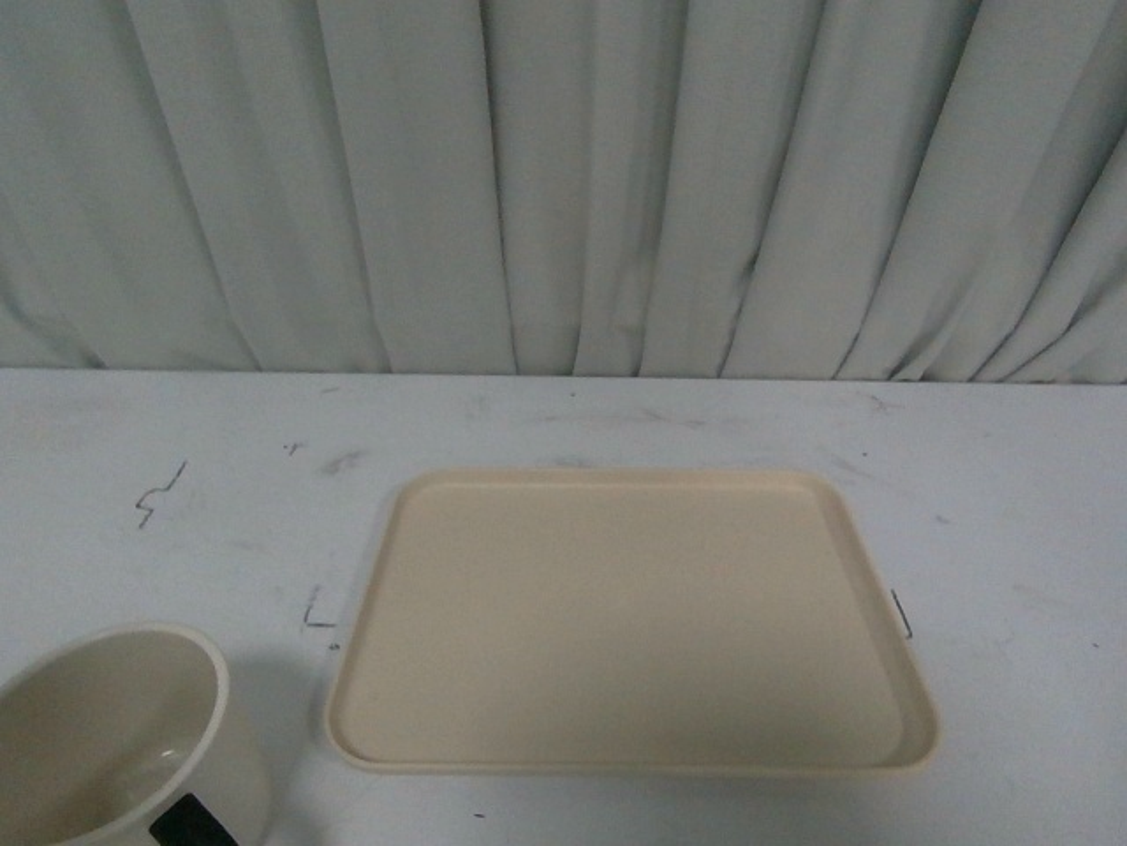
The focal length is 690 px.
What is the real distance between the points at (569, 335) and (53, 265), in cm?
40.9
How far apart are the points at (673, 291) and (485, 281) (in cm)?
14.7
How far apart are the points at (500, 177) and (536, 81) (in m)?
0.068
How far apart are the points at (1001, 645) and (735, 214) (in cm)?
32.1
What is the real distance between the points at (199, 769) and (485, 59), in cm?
42.7
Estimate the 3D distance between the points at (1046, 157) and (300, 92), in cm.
50.0
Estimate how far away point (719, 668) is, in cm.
37.8
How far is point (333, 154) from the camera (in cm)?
48.1
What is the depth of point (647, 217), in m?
0.517
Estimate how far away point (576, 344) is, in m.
0.586
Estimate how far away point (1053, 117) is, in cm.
44.4
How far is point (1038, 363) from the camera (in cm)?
57.9
